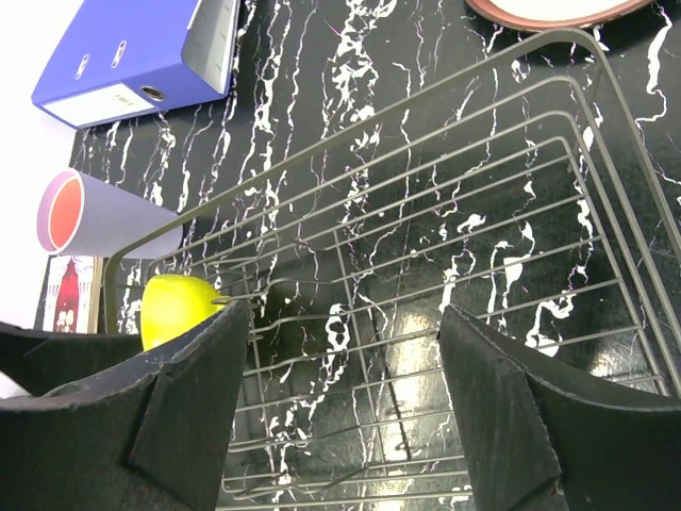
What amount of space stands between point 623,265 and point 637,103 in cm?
11.5

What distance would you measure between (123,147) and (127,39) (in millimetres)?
147

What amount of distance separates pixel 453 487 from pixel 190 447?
276 mm

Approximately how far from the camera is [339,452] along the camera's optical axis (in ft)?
1.184

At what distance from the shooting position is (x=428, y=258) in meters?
0.348

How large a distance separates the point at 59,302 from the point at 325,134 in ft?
1.561

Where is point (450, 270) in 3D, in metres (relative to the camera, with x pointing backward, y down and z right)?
(-0.337, 0.009, 0.086)

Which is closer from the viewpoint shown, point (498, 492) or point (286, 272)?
point (498, 492)

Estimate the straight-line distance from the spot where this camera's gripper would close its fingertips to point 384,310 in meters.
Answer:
0.215

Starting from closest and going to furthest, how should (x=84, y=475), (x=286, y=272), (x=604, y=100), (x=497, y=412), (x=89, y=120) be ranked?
(x=84, y=475) → (x=497, y=412) → (x=604, y=100) → (x=286, y=272) → (x=89, y=120)

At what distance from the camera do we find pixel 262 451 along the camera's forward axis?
1.315 ft

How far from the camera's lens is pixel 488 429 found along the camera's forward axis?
9.6 centimetres

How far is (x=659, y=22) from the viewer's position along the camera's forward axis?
0.290 metres

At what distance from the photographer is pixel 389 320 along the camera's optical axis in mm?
356

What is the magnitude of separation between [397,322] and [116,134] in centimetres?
51.1

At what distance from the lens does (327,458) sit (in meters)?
0.367

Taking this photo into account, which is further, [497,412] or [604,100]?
[604,100]

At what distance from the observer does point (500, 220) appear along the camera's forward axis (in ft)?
1.061

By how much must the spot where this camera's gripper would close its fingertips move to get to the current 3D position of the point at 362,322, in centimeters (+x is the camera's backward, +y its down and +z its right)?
(-21.9, 3.5, 1.7)

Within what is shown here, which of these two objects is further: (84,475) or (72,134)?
(72,134)

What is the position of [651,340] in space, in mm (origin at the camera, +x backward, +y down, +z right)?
(-267, 52, 199)

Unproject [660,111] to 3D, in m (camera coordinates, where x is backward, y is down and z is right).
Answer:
(-0.282, -0.102, 0.216)

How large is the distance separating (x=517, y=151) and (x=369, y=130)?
0.446 feet

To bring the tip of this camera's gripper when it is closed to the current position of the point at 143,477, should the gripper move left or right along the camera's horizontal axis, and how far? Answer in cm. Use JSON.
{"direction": "left", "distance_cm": 3.6}

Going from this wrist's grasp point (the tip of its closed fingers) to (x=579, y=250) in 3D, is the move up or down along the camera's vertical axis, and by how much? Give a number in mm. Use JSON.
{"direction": "up", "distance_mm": 26}

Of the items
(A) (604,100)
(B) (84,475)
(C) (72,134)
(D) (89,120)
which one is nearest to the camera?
(B) (84,475)

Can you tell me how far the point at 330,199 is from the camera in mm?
404
